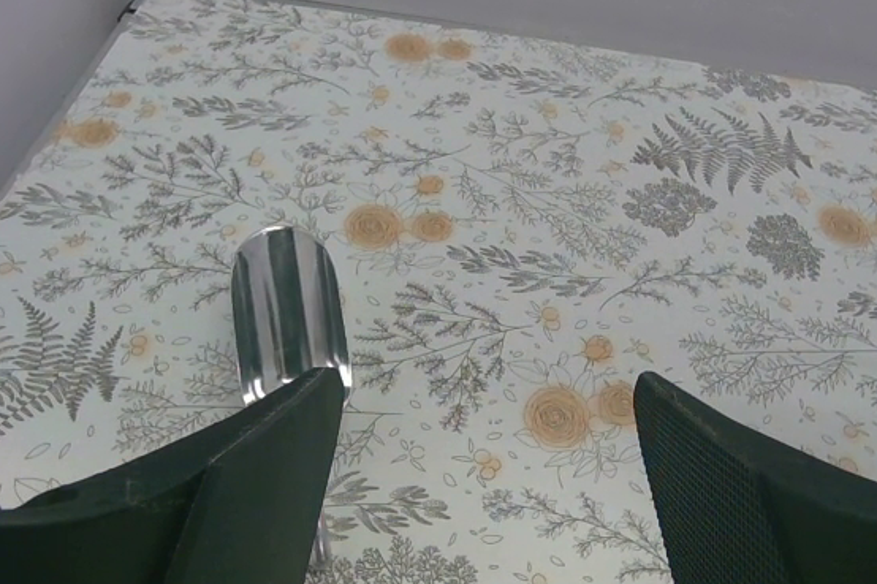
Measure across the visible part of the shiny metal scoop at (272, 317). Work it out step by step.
Physical size ≈ 5.4 cm
Edge pixels: (235, 321), (341, 310)
Apparent size = √((341 - 235)² + (321 - 310)²) = 107 px
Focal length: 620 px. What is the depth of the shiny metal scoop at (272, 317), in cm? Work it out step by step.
Distance from the camera = focal length · physical size / apparent size = 620 · 5.4 / 107 = 31.3 cm
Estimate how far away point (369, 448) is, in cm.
34.7
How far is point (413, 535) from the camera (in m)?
0.325
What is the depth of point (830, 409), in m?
0.391
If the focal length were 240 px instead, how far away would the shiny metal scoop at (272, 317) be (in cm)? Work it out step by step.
Distance from the camera = focal length · physical size / apparent size = 240 · 5.4 / 107 = 12.1 cm
